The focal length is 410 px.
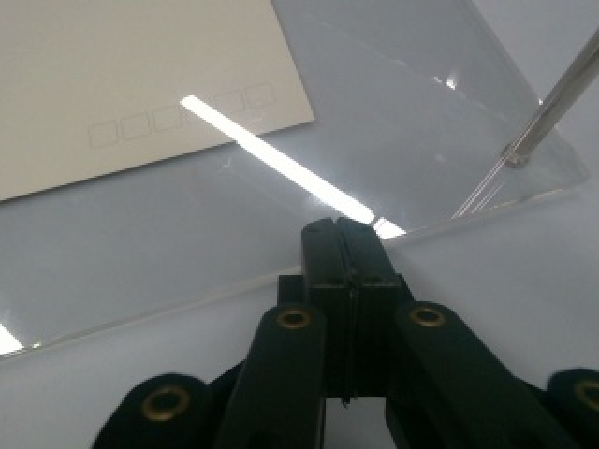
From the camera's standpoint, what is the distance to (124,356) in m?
0.154

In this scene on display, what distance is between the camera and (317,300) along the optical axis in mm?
79

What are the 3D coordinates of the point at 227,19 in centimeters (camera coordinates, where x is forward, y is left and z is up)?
(20.6, 3.7, 10.4)

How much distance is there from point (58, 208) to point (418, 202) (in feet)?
0.506

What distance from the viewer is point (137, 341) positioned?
156 mm

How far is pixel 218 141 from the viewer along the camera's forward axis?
18.3cm

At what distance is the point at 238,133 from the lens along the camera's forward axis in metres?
0.184

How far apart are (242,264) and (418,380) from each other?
0.111m

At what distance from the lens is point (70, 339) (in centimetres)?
15.7

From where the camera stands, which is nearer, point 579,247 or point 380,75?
point 579,247

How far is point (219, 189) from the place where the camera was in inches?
6.92

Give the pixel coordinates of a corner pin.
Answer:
(577,72)

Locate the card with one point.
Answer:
(72, 85)

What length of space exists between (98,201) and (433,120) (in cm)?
15.2

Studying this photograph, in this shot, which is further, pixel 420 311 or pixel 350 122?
pixel 350 122

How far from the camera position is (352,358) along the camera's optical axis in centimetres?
8.2

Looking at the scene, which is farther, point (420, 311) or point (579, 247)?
point (579, 247)

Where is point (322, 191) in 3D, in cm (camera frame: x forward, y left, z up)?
(17.3, -1.0, 1.4)

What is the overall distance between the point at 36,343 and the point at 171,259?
0.197ft
